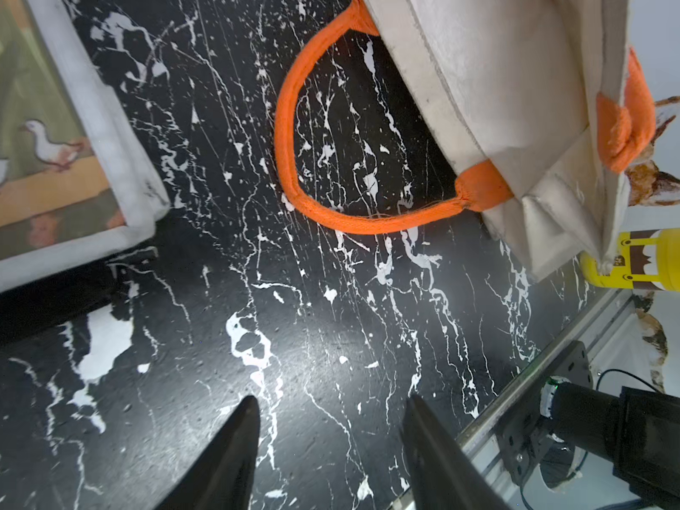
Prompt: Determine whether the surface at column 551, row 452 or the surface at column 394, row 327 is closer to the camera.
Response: The surface at column 394, row 327.

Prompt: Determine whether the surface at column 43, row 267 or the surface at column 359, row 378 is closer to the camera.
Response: The surface at column 43, row 267.

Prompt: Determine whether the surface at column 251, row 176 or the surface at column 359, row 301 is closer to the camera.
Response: The surface at column 251, row 176.

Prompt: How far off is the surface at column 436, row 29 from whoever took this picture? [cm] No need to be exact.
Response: 21 cm.

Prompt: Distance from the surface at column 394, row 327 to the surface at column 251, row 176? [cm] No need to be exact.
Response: 17 cm.

